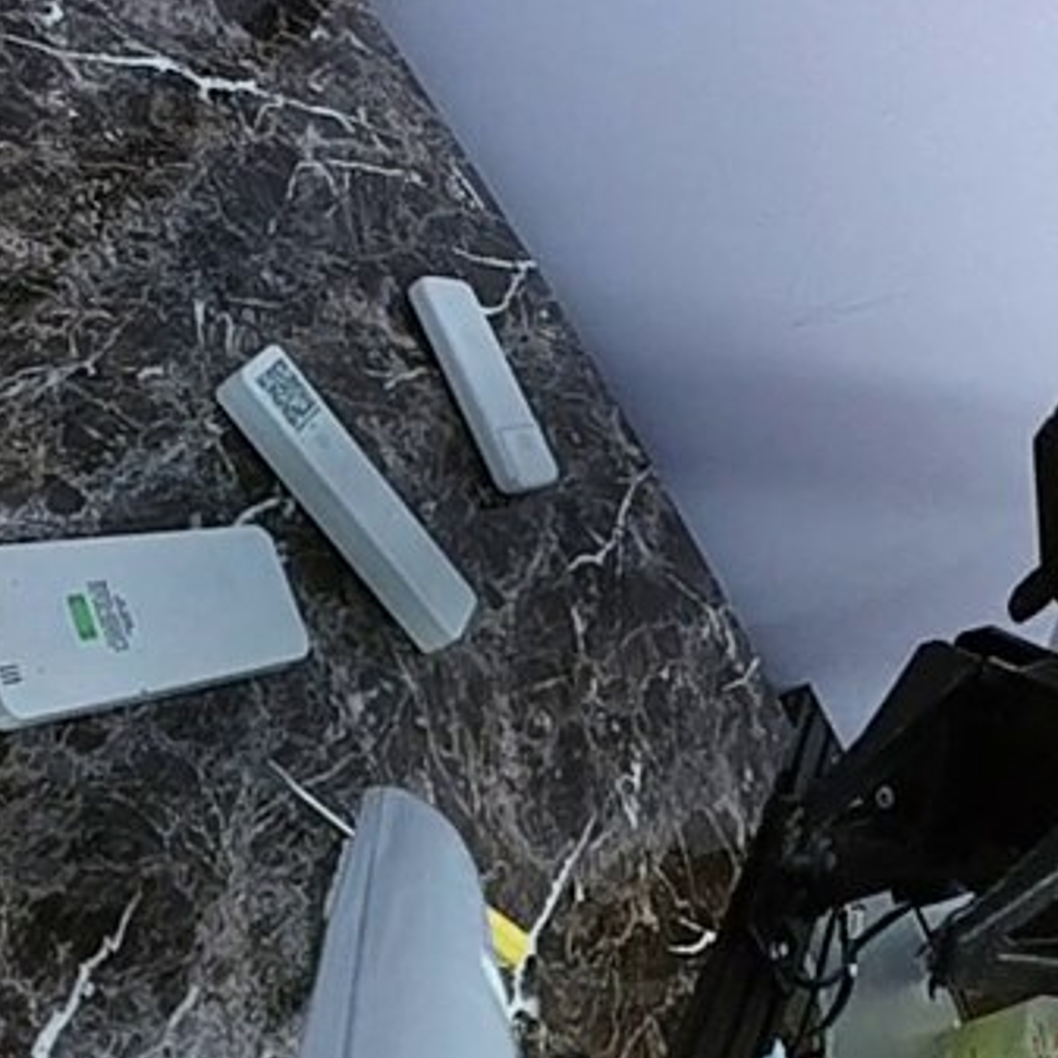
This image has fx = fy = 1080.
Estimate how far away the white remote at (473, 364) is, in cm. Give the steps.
Actual span ~ 13.2 cm
Edge pixels: (432, 277), (532, 487)
Span in pixels = sqrt((532 - 432)**2 + (487 - 277)**2) = 233 px
Distance from the camera = focal length * actual span / span in pixels = 1080 * 13.2 / 233 = 61.2 cm
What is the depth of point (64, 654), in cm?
31.5
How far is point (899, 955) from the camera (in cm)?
77.4
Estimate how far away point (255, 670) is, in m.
0.378
